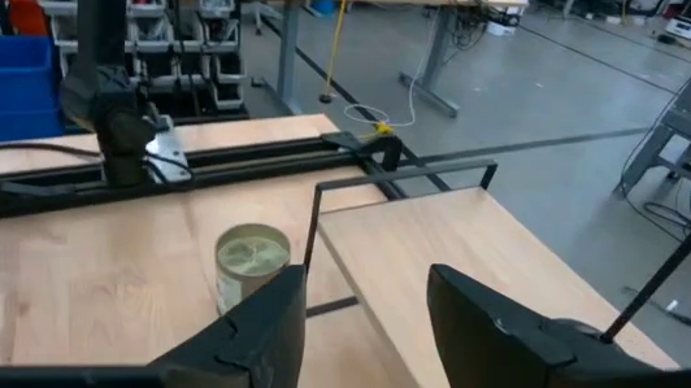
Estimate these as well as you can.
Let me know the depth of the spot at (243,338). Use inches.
About 2.6 inches from the camera.
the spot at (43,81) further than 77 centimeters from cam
Yes.
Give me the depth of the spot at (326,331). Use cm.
Close to 45.8 centimeters.
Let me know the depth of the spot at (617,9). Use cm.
It's 586.8 centimeters away.
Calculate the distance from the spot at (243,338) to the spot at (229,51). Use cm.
~233.0 centimeters
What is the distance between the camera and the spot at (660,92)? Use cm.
It's 427.3 centimeters away.
